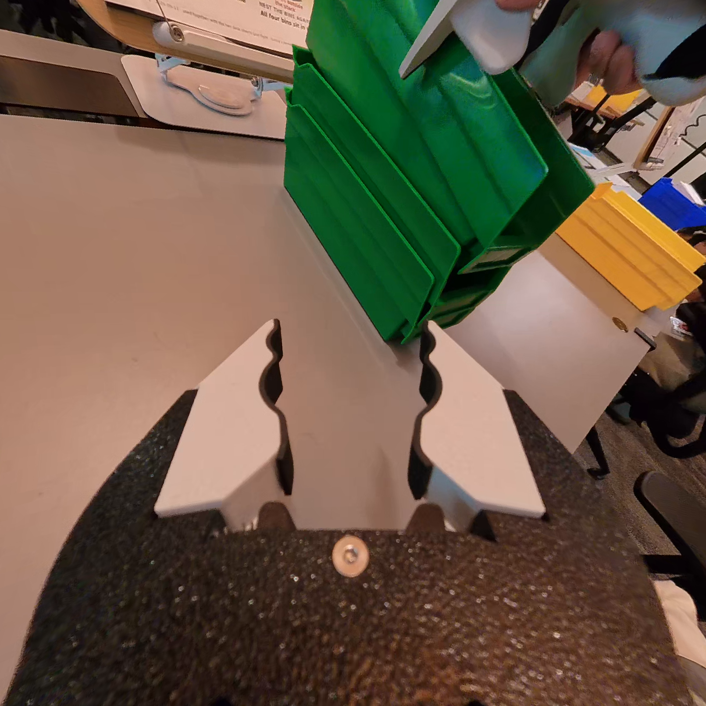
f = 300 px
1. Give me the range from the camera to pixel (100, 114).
34.2 centimeters
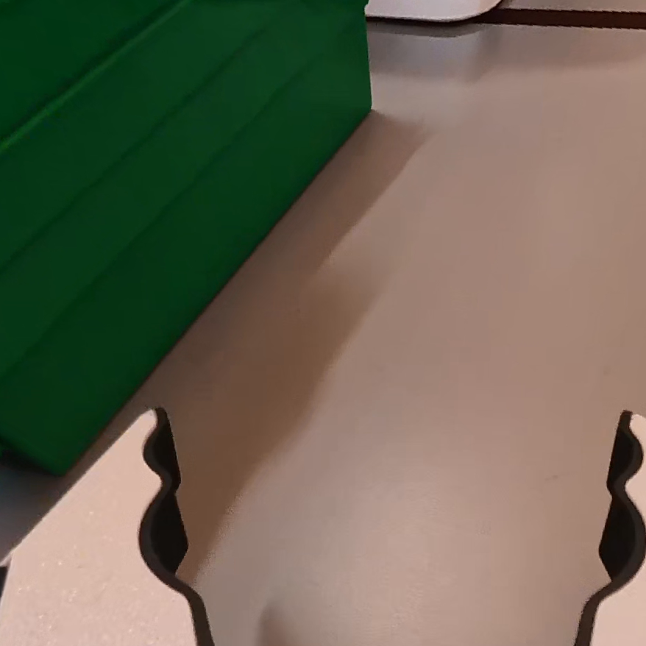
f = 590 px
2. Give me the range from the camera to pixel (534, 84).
35.7 centimeters
